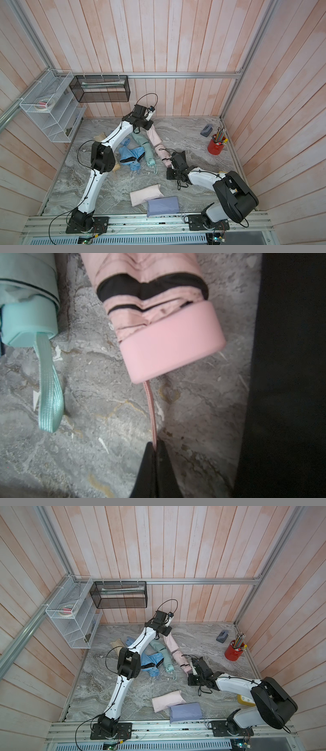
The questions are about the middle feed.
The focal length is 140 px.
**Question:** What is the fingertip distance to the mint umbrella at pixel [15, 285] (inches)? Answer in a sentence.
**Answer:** The gap from the gripper tips to the mint umbrella at pixel [15, 285] is around 5.4 inches.

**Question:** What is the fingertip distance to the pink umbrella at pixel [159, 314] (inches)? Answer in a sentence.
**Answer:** The gap from the gripper tips to the pink umbrella at pixel [159, 314] is around 3.1 inches.

